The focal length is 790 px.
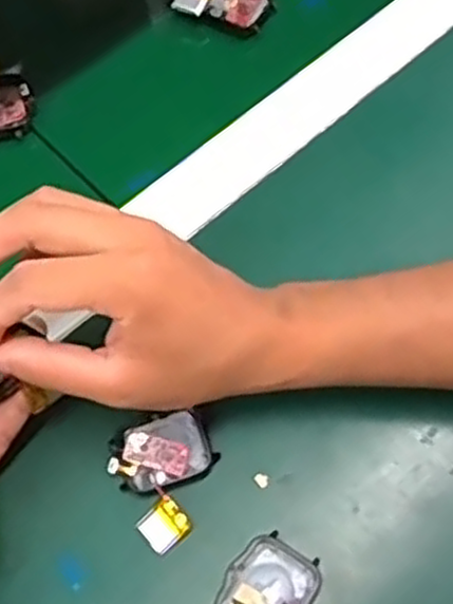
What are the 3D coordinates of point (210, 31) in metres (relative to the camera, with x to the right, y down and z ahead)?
(-0.010, -0.172, 0.504)

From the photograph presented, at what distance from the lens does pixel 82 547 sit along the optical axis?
377 mm

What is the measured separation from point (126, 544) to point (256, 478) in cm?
6.8

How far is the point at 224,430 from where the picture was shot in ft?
1.303

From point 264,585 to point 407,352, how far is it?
0.126 m

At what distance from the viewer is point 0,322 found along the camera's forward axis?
12.54 inches

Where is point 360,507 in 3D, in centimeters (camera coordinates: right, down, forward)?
(6.5, 9.9, 38.1)

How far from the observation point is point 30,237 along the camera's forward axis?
0.322 metres

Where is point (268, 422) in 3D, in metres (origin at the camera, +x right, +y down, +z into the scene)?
(0.021, 0.061, 0.399)

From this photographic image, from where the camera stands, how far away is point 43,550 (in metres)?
0.377

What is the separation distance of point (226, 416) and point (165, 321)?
3.92 inches

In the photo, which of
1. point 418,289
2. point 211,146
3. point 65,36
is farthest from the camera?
point 65,36

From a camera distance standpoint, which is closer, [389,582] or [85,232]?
[85,232]

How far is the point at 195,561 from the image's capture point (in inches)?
14.70

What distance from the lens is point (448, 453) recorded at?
15.21 inches

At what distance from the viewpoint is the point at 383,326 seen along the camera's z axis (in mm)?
346

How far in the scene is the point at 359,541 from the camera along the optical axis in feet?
1.227

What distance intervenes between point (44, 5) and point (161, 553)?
1108mm

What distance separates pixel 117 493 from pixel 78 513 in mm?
20

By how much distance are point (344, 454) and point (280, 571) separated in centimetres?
6.4

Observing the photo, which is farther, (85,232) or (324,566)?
(324,566)

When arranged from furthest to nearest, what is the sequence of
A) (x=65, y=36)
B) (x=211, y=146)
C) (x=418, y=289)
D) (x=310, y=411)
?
(x=65, y=36) → (x=211, y=146) → (x=310, y=411) → (x=418, y=289)

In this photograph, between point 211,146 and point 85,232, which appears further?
point 211,146
